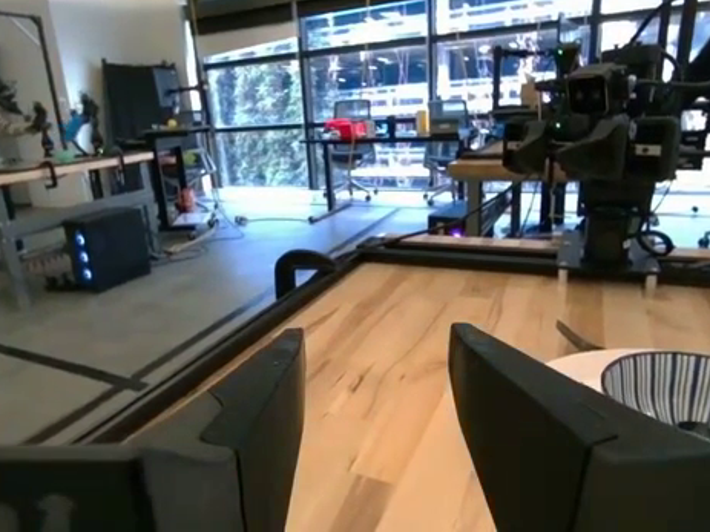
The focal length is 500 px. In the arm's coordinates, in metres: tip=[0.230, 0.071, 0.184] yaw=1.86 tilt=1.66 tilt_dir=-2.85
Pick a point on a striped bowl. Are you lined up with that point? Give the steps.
Striped bowl: pixel (707, 394)
Going straight down, the gripper lands: below the picture
Offset right in the picture ≈ 0.254 m
Offset up in the picture ≈ 0.215 m
Picture right, in the arm's axes = (cos(yaw), sin(yaw)) = (cos(1.86), sin(1.86)) = (-0.285, 0.958)
Picture up, in the arm's axes = (-sin(yaw), cos(yaw)) = (-0.958, -0.285)
Move = offset right * picture right + offset up * picture up = 0.254 * (-0.285, 0.958) + 0.215 * (-0.958, -0.285) = (-0.278, 0.182) m
Goal = tip + move = (0.230, 0.071) + (-0.278, 0.182) = (-0.048, 0.253) m
Length of the move = sqrt((-0.278)^2 + 0.182^2) = 0.332 m
Lined up (within 0.02 m)? 0.332 >= 0.02, so no
